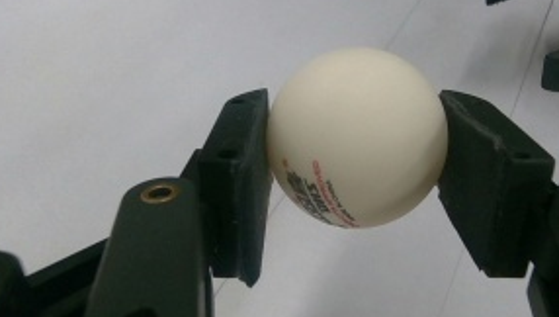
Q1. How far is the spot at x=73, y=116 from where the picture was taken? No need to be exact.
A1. Somewhere near 9 in.

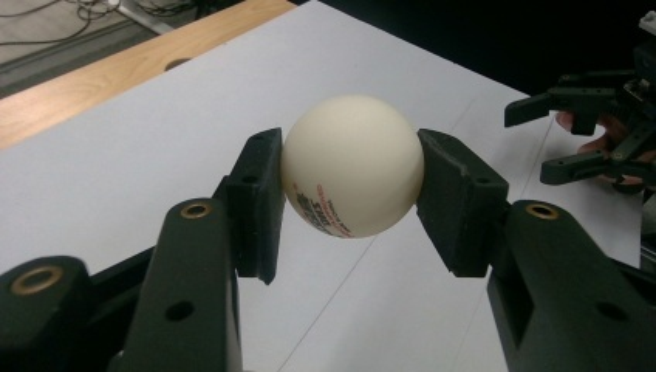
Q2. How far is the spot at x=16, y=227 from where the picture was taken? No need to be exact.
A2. Somewhere near 10 in.

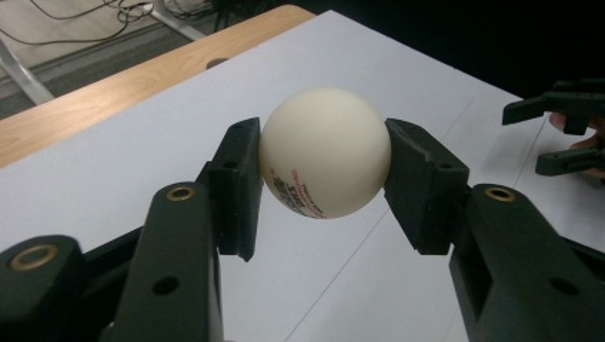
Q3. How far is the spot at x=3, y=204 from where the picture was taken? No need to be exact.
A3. Somewhere near 11 in.

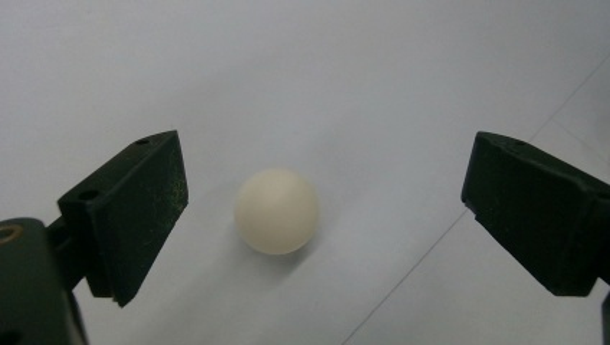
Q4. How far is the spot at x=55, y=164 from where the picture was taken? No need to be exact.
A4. Somewhere near 6 in.

